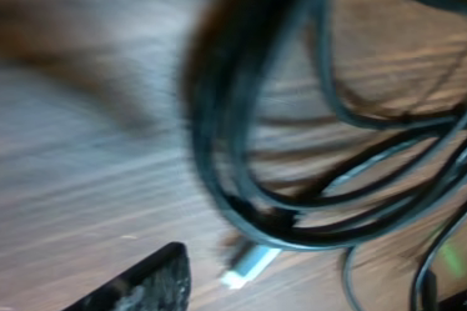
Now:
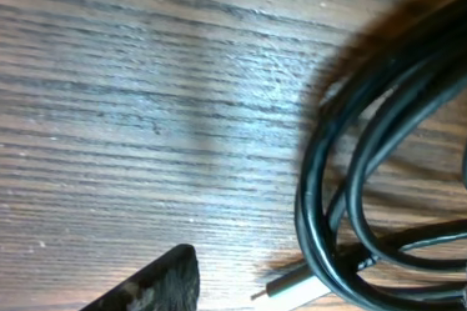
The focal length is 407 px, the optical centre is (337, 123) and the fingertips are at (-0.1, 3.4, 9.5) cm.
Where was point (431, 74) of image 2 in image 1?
[255, 57]
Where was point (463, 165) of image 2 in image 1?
[334, 110]
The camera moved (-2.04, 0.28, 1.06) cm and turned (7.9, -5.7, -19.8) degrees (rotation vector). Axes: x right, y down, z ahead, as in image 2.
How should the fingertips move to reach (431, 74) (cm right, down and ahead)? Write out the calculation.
Match in image 1: (255, 57)
Lens distortion: small
With the camera's turn undone = (255, 57) rotated by (-7.9, 5.7, 19.8) degrees = (314, 97)
Parallax in x = 314 − 431 = -117 px
Pixels from centre = 314 − 337 = -23 px
Depth = (focal length × move right − pixels from centre × move ahead) ÷ parallax = (407 × (-2.04) − (-23) × 1.06) ÷ (-117) = (-830.28 − (-24.38)) ÷ (-117) = -805.9 ÷ (-117) = 6.9 cm
Right of the camera = (x − centre x) × depth ÷ focal length = (431 − 337) × 6.9 ÷ 407 = 1.6 cm
Down from the camera = (y − centre y) × depth ÷ focal length = (74 − 123) × 6.9 ÷ 407 = -0.8 cm
From the fingertips = (right, down, depth) − fingertips = (1.6, -0.8, 6.9) − (-0.1, 3.4, 9.5) = (1.7, -4.2, -2.6) cm
Between the fingers? no
